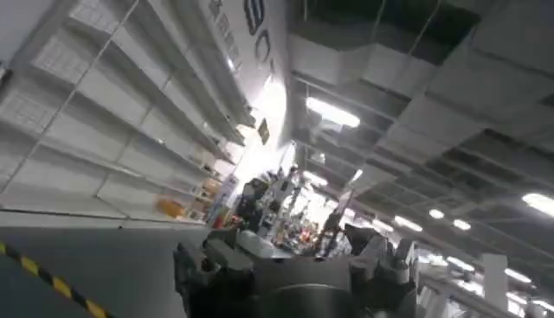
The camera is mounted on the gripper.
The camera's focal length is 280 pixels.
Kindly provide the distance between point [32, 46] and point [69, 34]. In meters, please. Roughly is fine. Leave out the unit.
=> 0.2
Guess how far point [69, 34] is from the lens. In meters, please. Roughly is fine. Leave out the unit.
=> 1.7
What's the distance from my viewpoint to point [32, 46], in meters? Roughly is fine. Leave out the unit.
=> 1.5
